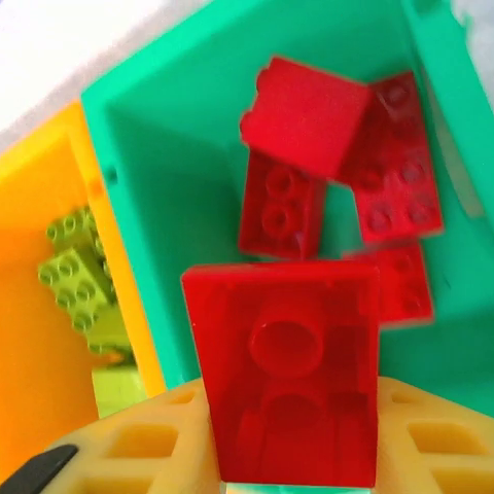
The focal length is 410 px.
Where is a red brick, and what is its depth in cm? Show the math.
Location: (285, 371)
Edges: (202, 374), (377, 374)
Size in pixels = 377 − 202 = 175 px
Actual size ≈ 3.1 cm
Depth = focal length × actual size ÷ size in pixels = 410 × 3.1 ÷ 175 = 7.3 cm
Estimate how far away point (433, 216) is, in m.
0.154
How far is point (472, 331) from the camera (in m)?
0.168
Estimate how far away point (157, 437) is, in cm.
7.0
